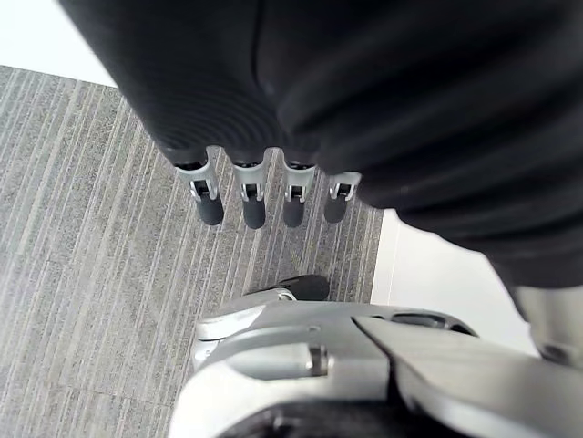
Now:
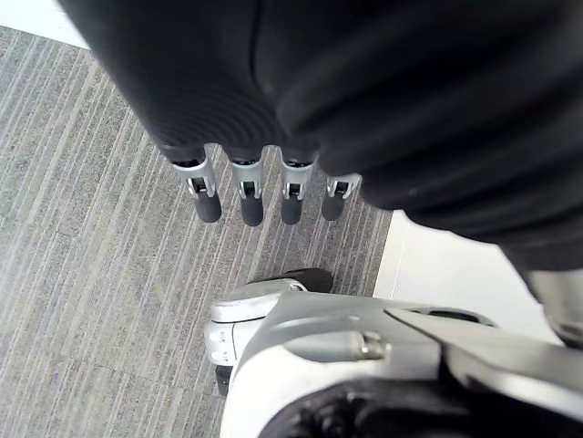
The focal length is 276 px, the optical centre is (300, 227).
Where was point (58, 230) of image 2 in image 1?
[49, 258]
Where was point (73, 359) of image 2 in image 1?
[72, 387]
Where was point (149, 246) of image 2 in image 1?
[141, 267]
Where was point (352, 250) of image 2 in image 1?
[346, 253]
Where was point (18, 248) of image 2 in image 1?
[10, 280]
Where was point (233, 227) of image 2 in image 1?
[224, 240]
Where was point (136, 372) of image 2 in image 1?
[136, 396]
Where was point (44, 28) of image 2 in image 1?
[23, 61]
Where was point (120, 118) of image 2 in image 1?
[104, 142]
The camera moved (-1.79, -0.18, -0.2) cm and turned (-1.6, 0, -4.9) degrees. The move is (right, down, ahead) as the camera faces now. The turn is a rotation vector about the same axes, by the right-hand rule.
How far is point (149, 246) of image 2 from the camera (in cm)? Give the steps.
Match in image 1: (141, 267)
Lens distortion: small
Without the rotation = (141, 267) rotated by (1.6, 0, 4.9) degrees = (139, 246)
Shift in x = 139 - 149 = -10 px
Pixels from centre = 139 - 300 = -161 px
Depth = (focal length · move right - pixels from centre · move ahead) / shift = (276 · (-1.79) - (-161) · (-0.2)) / (-10) = (-494.04 - 32.2) / (-10) = -526.24 / (-10) = 52.6 cm
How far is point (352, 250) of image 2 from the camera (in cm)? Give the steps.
Match in image 1: (346, 253)
Lens distortion: small
Without the rotation = (346, 253) rotated by (1.6, 0, 4.9) degrees = (344, 249)
Shift in x = 344 - 352 = -8 px, too small to triangulate
Depth by eye ≈ 57.0 cm
